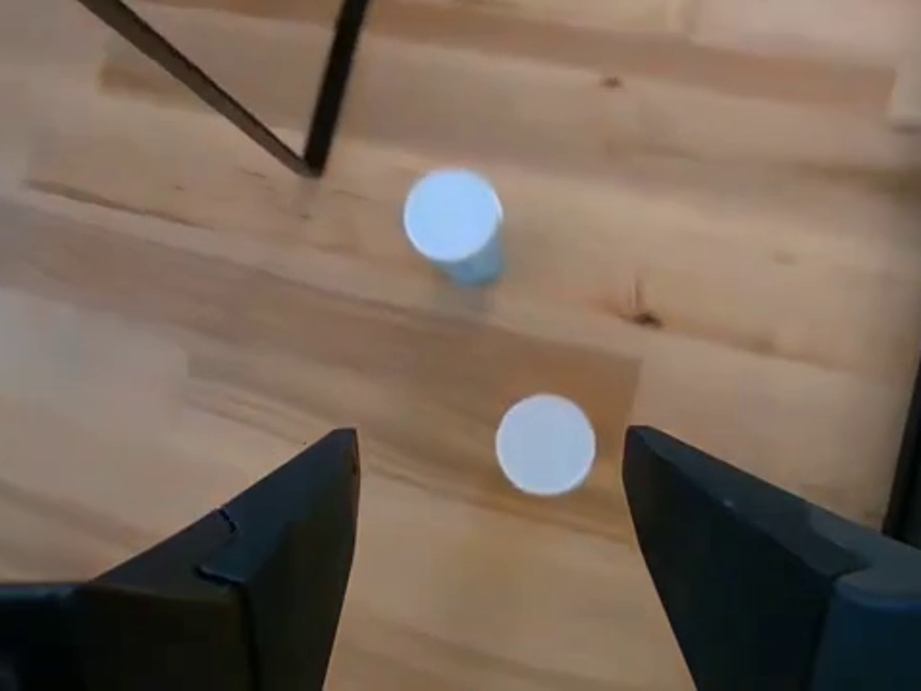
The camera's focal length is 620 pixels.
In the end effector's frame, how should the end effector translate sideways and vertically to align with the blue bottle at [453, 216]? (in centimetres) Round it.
left 1, up 3

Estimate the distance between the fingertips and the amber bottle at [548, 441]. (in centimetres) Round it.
6

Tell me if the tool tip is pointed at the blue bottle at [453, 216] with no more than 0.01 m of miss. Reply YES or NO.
NO

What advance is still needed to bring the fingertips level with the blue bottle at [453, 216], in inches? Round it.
3

